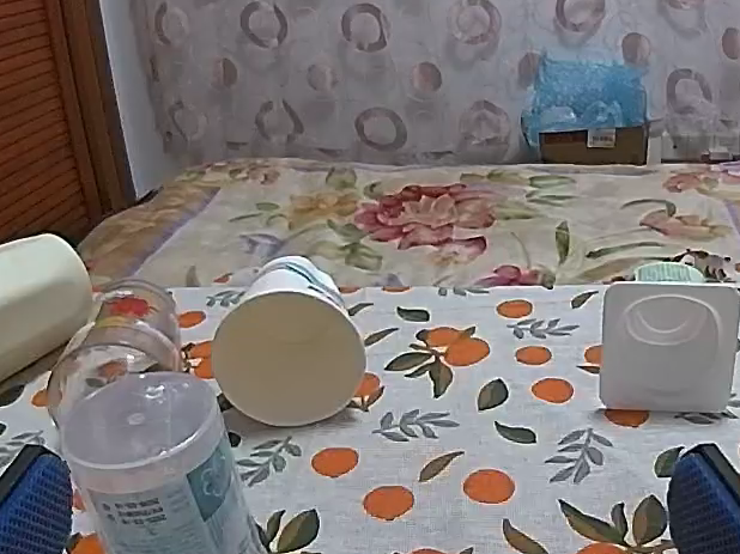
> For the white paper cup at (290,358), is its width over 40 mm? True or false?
true
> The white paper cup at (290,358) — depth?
Estimated at 337 mm.
